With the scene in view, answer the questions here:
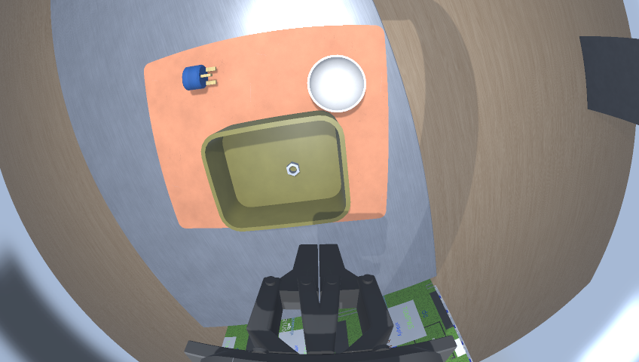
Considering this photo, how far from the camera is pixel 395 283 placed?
1.653ft

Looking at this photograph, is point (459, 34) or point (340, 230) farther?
point (459, 34)

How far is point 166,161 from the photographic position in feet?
1.246

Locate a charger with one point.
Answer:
(197, 77)

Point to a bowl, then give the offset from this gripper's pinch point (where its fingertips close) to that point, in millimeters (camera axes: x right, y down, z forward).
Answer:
(336, 83), offset (26, -187, 213)

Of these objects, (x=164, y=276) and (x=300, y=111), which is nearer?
(x=300, y=111)

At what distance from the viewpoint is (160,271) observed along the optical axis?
0.490 meters

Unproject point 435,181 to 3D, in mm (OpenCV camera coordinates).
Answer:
(660, 2, 1236)

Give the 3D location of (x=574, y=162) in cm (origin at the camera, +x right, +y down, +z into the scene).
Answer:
(225.6, -16.3, 119.7)

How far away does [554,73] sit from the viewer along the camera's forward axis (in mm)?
942

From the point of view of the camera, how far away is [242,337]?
2.130 ft

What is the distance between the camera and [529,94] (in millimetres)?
1020

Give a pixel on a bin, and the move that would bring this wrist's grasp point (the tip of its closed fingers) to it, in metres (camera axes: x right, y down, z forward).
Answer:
[265,179], offset (-0.091, -0.042, 0.272)

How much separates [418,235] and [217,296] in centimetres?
50.7

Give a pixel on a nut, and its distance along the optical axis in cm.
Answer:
(293, 172), 38.5 cm

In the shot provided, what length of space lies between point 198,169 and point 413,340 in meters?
0.630

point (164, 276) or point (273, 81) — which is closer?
point (273, 81)

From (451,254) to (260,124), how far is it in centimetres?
166.4

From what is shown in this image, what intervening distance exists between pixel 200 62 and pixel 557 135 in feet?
7.122

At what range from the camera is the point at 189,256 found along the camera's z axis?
1.528ft

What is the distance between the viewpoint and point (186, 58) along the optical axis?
1.027ft
